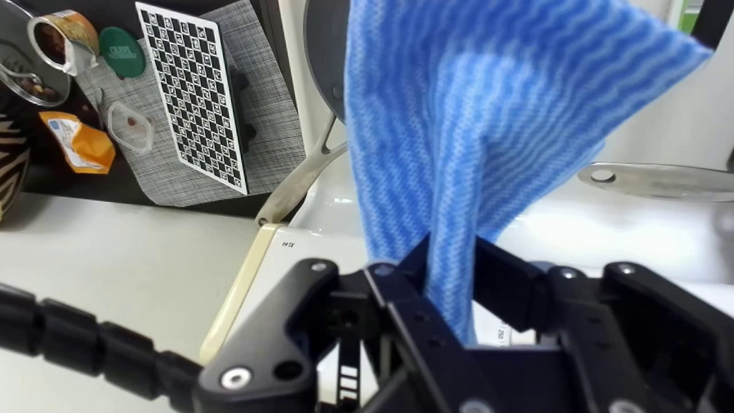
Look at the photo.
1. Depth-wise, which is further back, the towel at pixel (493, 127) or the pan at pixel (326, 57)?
the pan
